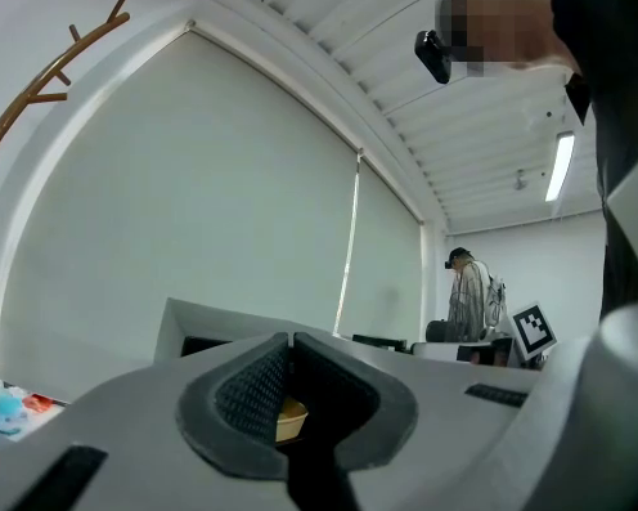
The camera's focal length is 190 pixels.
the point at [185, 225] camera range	2 feet
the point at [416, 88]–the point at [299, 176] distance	4 feet
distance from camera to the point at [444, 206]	10 feet
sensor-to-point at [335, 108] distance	4 feet
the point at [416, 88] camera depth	4 feet
